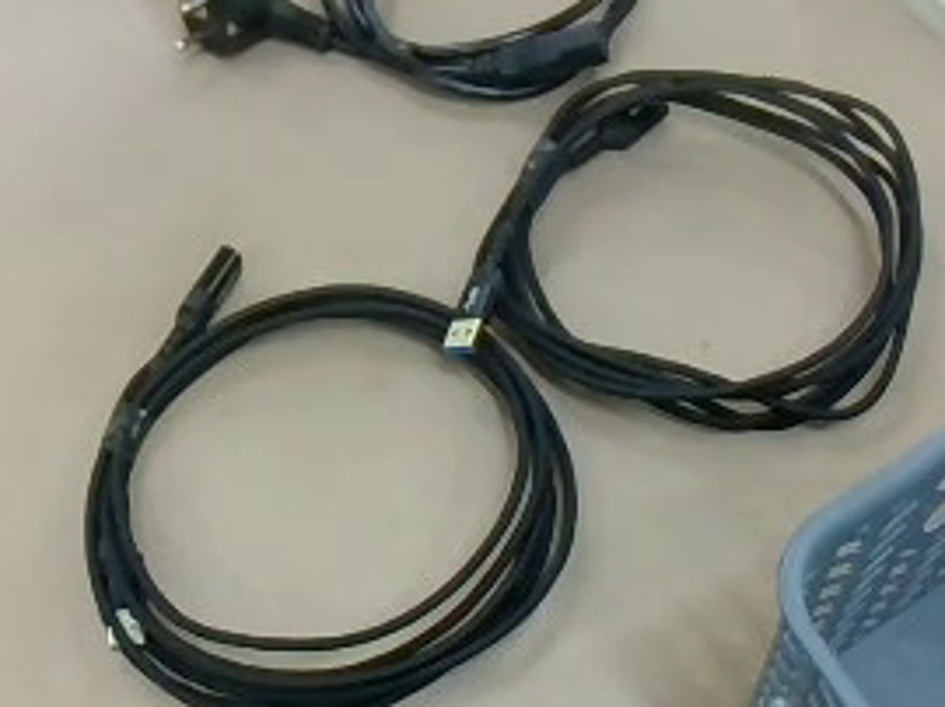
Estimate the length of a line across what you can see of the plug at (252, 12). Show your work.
Real size ≈ 5.6 cm
Opposite edges: (183, 12), (309, 12)
Size in pixels = 309 - 183 = 126 px
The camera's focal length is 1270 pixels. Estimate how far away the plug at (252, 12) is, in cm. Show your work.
Depth = focal length · real size / size in pixels = 1270 · 5.6 / 126 = 56.4 cm
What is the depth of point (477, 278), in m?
0.454
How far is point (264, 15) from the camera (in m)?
0.545
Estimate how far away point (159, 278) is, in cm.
49.5
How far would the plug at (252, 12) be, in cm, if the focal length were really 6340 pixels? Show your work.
Depth = focal length · real size / size in pixels = 6340 · 5.6 / 126 = 281.8 cm
